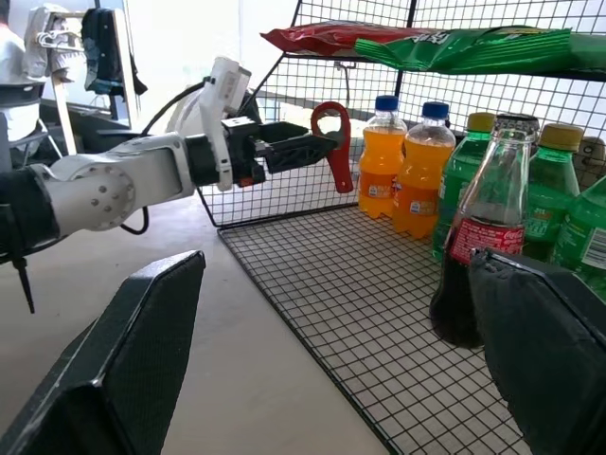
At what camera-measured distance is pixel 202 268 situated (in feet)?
0.331

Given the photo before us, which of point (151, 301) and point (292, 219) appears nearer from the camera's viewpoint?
point (151, 301)

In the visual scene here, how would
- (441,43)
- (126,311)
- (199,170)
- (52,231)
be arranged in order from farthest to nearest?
(199,170) → (52,231) → (441,43) → (126,311)

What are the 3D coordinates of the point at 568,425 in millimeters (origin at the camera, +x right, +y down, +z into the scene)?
(45, 33, 62)

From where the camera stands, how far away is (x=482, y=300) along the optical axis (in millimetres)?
91

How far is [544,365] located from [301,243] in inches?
14.85

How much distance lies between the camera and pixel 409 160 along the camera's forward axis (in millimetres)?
440

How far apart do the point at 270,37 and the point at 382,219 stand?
0.878 ft

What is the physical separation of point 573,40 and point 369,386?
0.235 meters

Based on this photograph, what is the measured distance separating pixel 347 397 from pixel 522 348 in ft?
0.661

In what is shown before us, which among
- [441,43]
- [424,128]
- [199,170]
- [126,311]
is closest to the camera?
[126,311]

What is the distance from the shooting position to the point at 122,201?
305 millimetres

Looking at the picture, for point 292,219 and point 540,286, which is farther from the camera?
point 292,219

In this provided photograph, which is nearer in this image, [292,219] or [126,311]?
[126,311]

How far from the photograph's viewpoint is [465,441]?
230 millimetres

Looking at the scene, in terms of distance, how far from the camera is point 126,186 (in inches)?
11.97

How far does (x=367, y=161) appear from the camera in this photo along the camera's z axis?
1.603 ft

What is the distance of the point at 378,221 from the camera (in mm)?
504

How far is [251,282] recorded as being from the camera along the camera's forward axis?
14.69 inches

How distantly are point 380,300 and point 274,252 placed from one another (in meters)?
0.131

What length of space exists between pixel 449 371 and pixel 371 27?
11.58 inches

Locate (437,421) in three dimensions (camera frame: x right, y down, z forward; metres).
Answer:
(0.090, 0.126, 0.241)

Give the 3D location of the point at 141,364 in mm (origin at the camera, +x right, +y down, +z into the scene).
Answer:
(-28, 24, 65)
